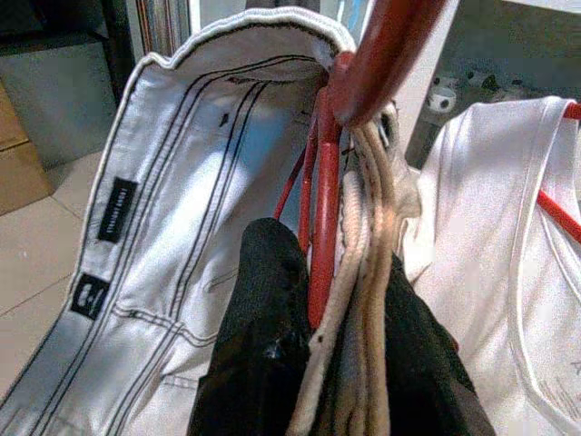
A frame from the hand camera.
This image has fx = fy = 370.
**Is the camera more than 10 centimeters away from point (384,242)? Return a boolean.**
False

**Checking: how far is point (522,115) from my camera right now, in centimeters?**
23.0 centimeters

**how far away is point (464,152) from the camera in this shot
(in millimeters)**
273 millimeters

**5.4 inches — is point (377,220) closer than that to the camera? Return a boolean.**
True

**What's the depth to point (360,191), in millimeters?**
66 millimeters

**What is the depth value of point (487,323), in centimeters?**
24.5 centimeters

